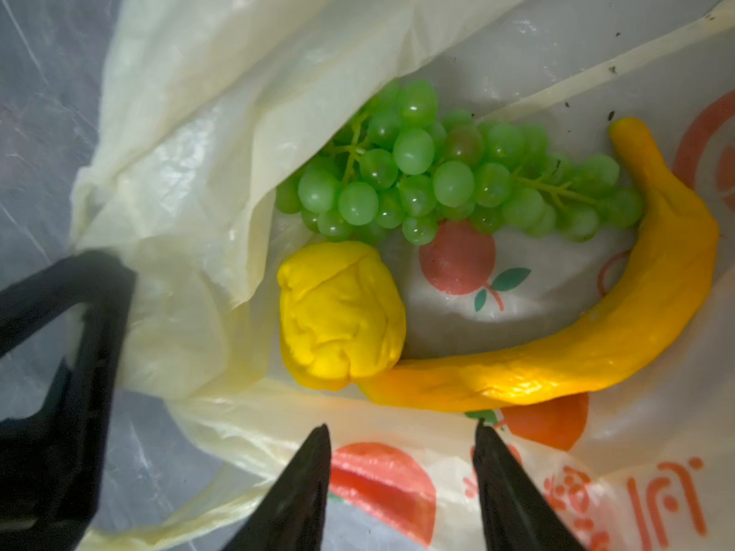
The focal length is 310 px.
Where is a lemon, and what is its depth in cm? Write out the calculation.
Position in the image: (340, 315)
Edges: (280, 318), (405, 312)
Size in pixels = √((405 − 280)² + (318 − 312)²) = 125 px
True size ≈ 5.7 cm
Distance from the camera = focal length × true size / size in pixels = 310 × 5.7 / 125 = 14.1 cm
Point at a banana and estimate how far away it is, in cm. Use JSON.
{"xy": [607, 334], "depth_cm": 13.4}
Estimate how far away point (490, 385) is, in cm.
14.4
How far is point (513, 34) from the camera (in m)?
0.159
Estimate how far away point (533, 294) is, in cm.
16.5
